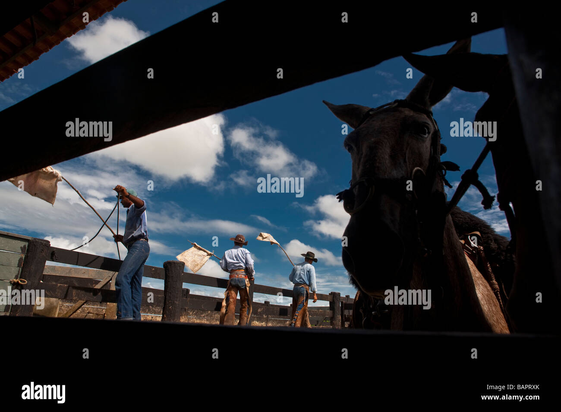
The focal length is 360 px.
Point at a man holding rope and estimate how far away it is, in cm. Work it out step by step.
Location: (133, 256)
Edges: (129, 319), (133, 190)
Span in the image = sqrt((133 - 129)^2 + (319 - 190)^2) = 129 px
Actual span ≈ 150.7 cm
Depth = focal length * actual span / span in the image = 360 * 150.7 / 129 = 420.6 cm
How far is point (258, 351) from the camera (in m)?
1.034
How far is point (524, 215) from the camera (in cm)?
137.8
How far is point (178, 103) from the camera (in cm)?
139.1
